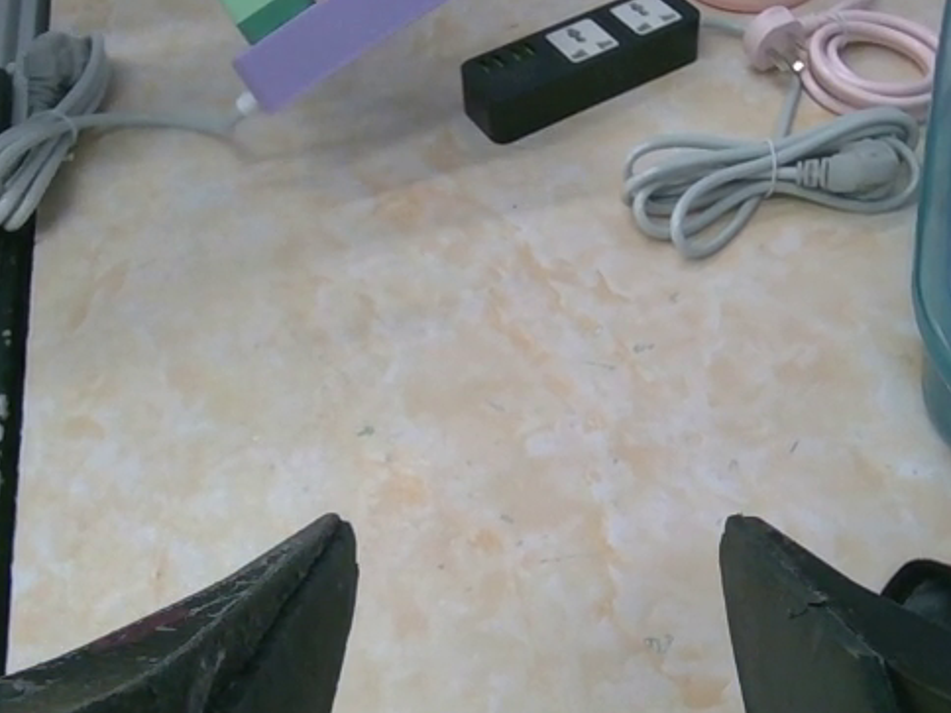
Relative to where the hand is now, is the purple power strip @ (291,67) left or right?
Left
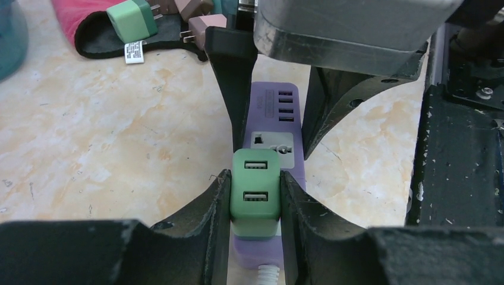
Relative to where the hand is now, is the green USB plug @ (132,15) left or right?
Left
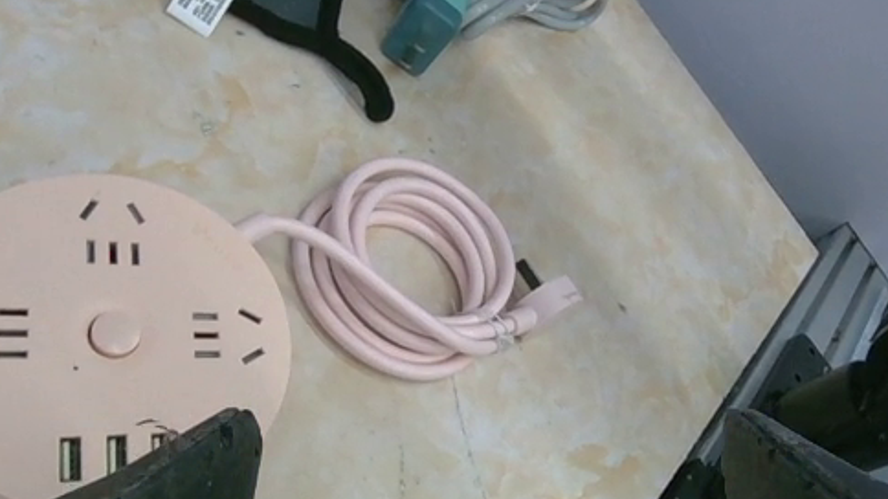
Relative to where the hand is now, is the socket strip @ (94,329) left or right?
Left
